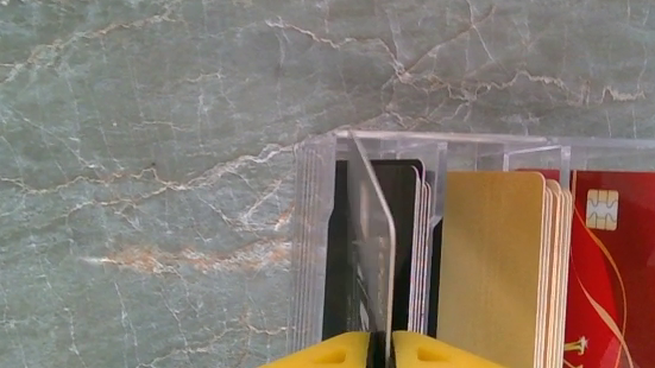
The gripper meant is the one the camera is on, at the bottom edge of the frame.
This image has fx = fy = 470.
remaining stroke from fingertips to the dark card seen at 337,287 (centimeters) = 5
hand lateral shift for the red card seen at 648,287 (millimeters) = 71 to the right
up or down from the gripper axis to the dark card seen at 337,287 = down
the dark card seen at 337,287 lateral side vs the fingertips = left
